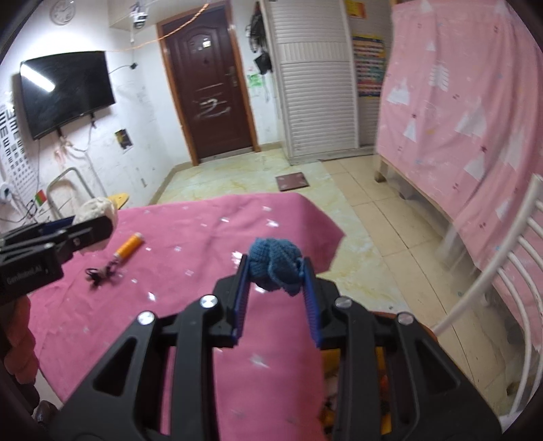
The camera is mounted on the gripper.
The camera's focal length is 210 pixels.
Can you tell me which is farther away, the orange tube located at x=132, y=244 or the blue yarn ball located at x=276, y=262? The orange tube
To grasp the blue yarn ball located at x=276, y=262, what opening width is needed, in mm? 29 mm
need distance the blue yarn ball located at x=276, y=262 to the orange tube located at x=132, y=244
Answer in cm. 27.2 cm
